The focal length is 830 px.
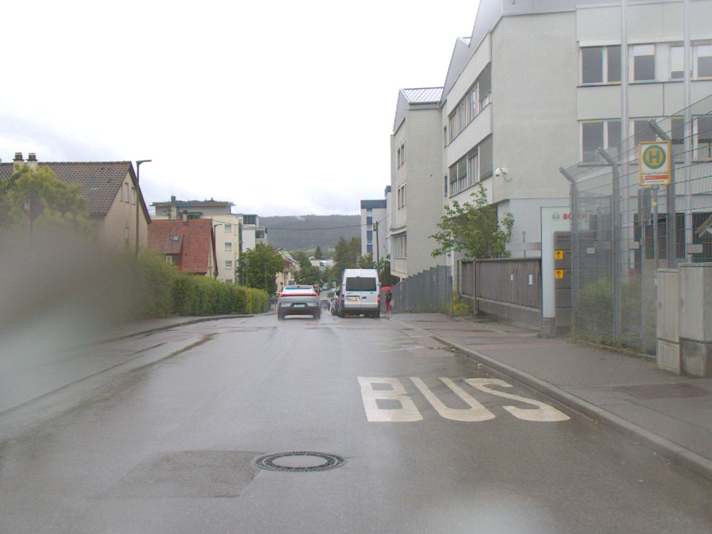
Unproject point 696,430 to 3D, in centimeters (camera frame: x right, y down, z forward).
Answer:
(312, 143, 770)

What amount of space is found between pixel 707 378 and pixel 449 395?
3319 millimetres

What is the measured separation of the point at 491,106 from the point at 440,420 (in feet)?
112

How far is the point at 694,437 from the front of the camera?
7.41m

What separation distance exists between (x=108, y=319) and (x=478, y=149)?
936 inches

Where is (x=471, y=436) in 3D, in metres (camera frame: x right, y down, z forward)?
(1.12, 1.57, 8.13)

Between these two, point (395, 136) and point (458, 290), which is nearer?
point (458, 290)

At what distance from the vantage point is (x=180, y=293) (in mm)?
44946

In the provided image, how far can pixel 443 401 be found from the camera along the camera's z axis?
1032cm

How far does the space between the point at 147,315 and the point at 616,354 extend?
2471 cm

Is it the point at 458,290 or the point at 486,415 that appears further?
the point at 458,290

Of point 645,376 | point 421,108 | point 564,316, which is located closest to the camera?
point 645,376

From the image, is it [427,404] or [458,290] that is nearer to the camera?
[427,404]

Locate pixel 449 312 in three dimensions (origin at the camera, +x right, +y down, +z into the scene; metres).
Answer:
(4.05, 1.86, 36.16)

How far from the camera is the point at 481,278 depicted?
116 ft

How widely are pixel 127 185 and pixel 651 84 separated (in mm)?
30000

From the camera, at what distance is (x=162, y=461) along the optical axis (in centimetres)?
703

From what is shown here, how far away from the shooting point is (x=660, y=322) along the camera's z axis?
1357 cm

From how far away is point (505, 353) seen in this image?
52.9 feet

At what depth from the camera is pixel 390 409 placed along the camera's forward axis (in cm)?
979

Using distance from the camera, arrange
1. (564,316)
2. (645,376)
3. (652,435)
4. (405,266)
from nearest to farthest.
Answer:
(652,435), (645,376), (564,316), (405,266)

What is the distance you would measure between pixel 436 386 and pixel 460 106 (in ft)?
140

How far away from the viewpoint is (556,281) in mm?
21156
